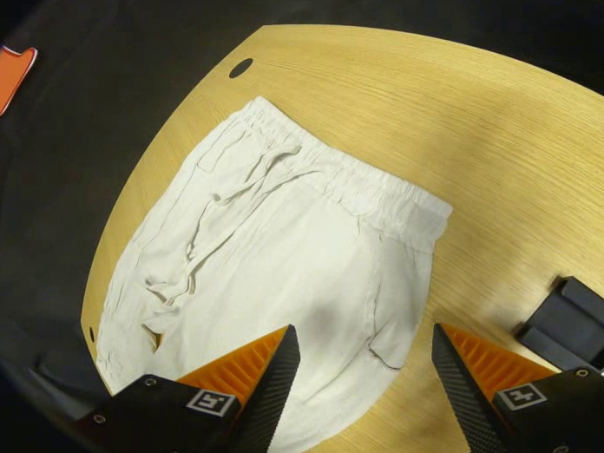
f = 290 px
### How far back from the lens is the spot at x=356, y=79?
Estimated at 0.26 metres.

### the camera and the spot at x=359, y=63 less than 0.44 metres apart? Answer yes or no.
Yes

### what depth is the spot at x=435, y=62 at
Approximately 0.21 metres.

### The spot at x=356, y=79 and the spot at x=221, y=274: distance?
My estimate is 0.27 metres.

### What depth would a depth sensor at the camera report for the spot at x=221, y=274?
Close to 0.26 metres.

